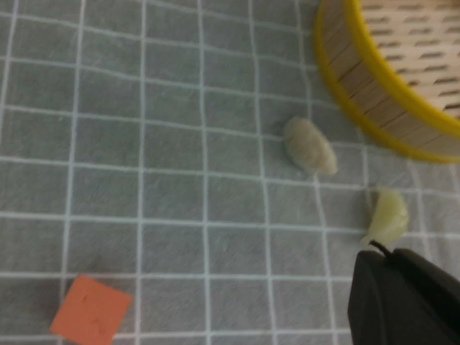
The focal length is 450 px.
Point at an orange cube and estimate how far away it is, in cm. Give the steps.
Pixel: (91, 313)
Opposite edges: (64, 300), (118, 327)
Size in pixels = √((118 - 64)² + (327 - 300)²) = 60 px
Actual size ≈ 3.5 cm
Distance = focal length × actual size / size in pixels = 450 × 3.5 / 60 = 26.2 cm
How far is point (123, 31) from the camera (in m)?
0.37
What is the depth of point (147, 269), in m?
0.31
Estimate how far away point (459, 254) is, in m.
0.39
